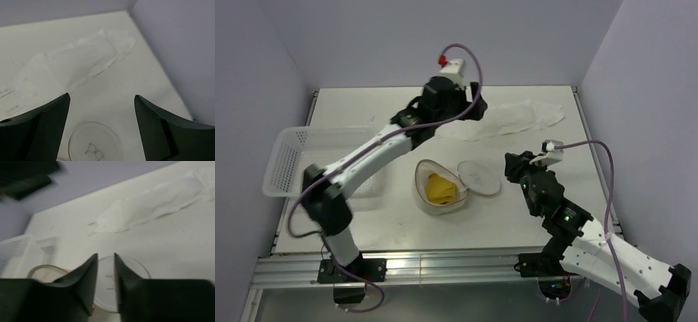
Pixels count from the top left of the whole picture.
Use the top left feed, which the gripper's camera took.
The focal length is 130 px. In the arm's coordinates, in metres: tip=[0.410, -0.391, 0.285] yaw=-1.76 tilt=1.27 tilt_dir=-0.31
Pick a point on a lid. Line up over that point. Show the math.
Lid: pixel (94, 144)
Where the gripper would land: (70, 117)
Gap right in the picture ≈ 0.075 m
Gap up in the picture ≈ -0.074 m
Picture right, in the arm's axes = (cos(yaw), sin(yaw)) = (cos(-1.76), sin(-1.76)) = (-0.188, -0.982)
Picture up, in the arm's axes = (-sin(yaw), cos(yaw)) = (0.982, -0.188)
Move = gap right × picture right + gap up × picture up = 0.075 × (-0.188, -0.982) + (-0.074) × (0.982, -0.188) = (-0.087, -0.060) m
Goal = tip + move = (0.410, -0.391) + (-0.087, -0.060) = (0.323, -0.451) m
Distance to move = √((-0.087)² + (-0.060)²) = 0.106 m
Lined up to begin with (within 0.02 m)? 0.106 ≥ 0.02, so no
